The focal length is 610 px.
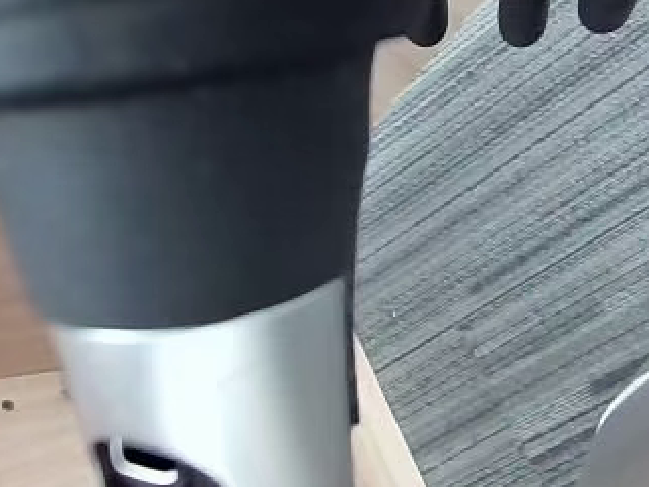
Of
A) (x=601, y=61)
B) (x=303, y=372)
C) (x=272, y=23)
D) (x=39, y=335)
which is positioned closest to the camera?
(x=272, y=23)

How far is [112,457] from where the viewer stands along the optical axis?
0.071 meters

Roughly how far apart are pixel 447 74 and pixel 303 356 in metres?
0.651

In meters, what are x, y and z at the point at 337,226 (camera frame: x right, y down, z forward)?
(0.002, -0.002, 0.070)

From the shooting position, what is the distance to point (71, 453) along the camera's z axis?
2.484ft

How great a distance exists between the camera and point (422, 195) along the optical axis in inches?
26.94

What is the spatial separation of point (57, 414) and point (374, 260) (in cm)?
39.2

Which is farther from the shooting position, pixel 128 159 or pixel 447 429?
pixel 447 429

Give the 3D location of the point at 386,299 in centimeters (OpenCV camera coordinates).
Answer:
(7.2, 6.3, 70.7)

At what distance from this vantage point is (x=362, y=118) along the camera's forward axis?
0.222 ft

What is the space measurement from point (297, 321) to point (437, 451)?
647 mm

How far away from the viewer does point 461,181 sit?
65.9cm

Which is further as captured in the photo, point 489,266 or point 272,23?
point 489,266

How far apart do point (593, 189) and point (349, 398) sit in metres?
0.572

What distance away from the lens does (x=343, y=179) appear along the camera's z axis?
0.069 m

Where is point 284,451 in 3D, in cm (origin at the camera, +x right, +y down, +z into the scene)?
(-0.4, 2.2, 7.1)

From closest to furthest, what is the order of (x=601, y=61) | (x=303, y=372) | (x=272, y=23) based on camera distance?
1. (x=272, y=23)
2. (x=303, y=372)
3. (x=601, y=61)

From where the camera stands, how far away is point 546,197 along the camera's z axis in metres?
0.607

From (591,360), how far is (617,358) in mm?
25

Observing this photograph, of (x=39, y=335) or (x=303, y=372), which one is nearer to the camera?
(x=303, y=372)

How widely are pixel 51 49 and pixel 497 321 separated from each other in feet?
2.057

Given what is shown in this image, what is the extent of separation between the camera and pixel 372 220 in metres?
0.719

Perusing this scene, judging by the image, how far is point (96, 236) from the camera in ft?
0.198
